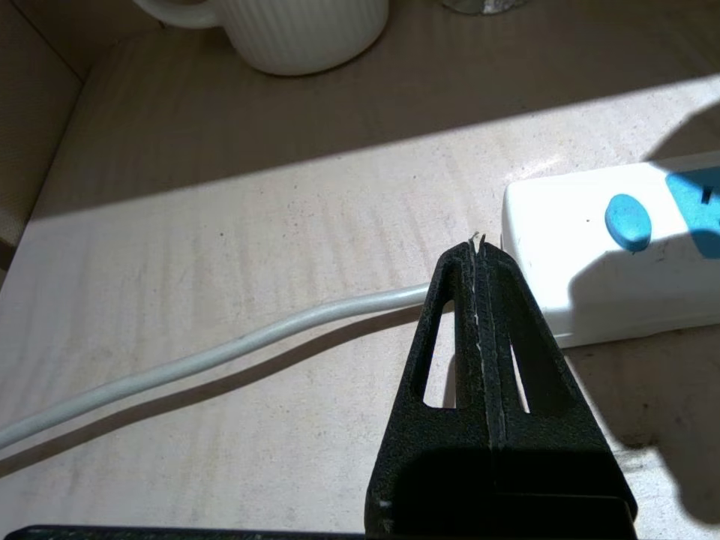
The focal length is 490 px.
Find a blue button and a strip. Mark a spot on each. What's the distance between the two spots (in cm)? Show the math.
Blue button: at (627, 222), depth ≈ 13.7 cm
Strip: at (627, 286), depth ≈ 13.2 cm
Gap across the image ≈ 1.8 cm
Depth gap = 13.7 − 13.2 = 0.5 cm
Total distance = √(gap across the image² + depth gap²) = √(1.8² + 0.5²) = 1.9 cm
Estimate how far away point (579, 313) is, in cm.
13.4
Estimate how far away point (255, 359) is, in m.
0.17
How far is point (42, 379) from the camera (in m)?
0.18
